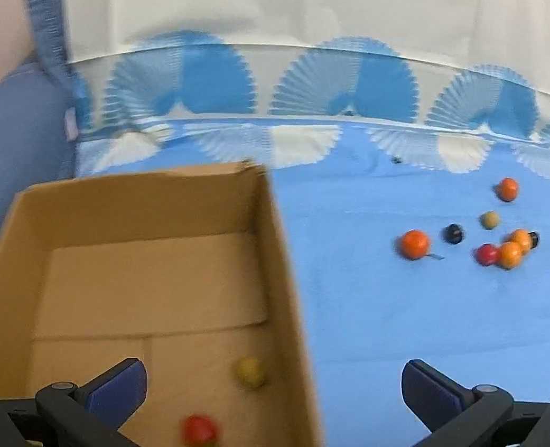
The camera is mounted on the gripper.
- camera range to the spot at pixel (242, 203) (metres): 0.443
- camera range to the spot at pixel (56, 24) (metres): 0.534
- camera range to the spot at pixel (259, 85) (metres): 0.645
- camera range to the spot at pixel (57, 374) (metres): 0.336
- camera range to the spot at pixel (177, 44) (metres): 0.582
- camera range to the spot at pixel (248, 191) (metres): 0.431
- the spot at pixel (56, 24) ↔ the spot at pixel (248, 191) distance (metres): 0.475
- depth to the spot at pixel (188, 66) (metres): 0.608
